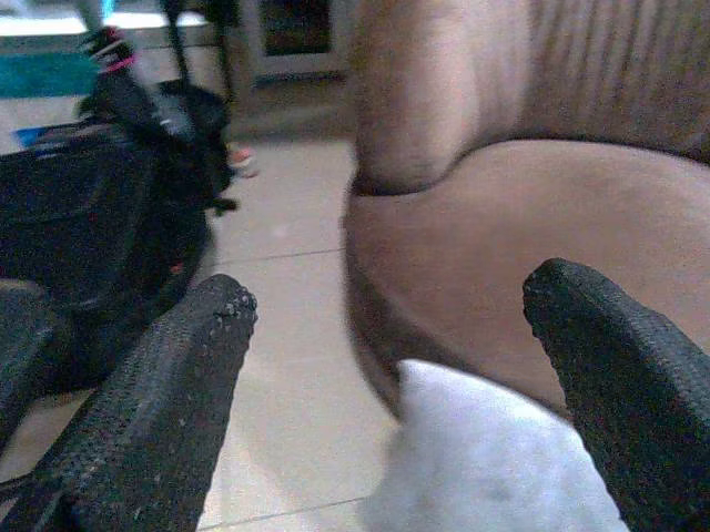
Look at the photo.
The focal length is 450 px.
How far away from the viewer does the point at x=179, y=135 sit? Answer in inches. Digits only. 42.2
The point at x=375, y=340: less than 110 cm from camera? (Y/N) Y
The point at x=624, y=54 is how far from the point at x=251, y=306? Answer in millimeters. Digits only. 829
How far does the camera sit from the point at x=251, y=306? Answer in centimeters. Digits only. 10.3
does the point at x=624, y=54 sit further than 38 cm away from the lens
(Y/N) Y
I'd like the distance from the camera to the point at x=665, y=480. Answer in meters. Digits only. 0.062
